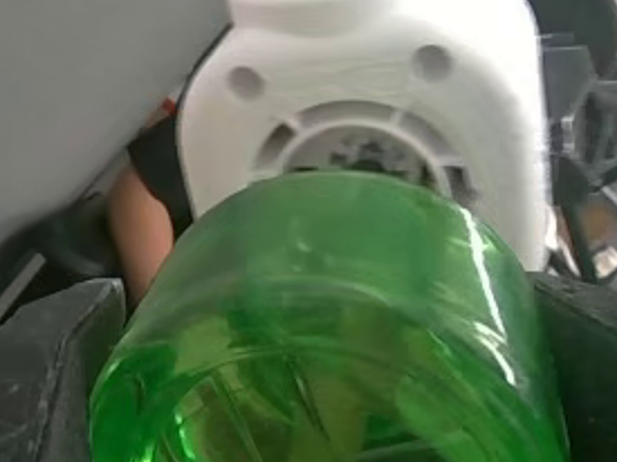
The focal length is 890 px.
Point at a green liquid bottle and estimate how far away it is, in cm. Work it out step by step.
Position in the image: (328, 438)
Edges: (93, 420), (559, 420)
Apparent size = 559 - 93 = 466 px
Real size: about 4.1 cm
Distance from the camera = focal length * real size / apparent size = 890 * 4.1 / 466 = 7.8 cm
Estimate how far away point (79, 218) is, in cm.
96.4
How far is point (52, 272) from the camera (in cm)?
95.7
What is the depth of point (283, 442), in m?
0.082
